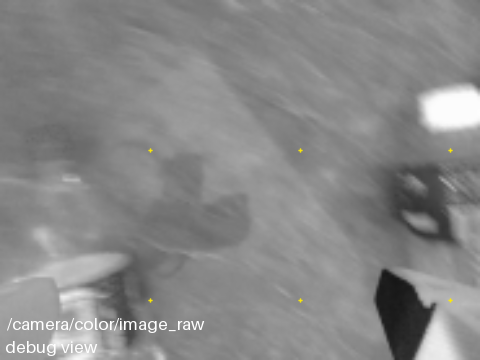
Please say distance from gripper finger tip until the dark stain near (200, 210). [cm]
roughly 12.6 centimeters
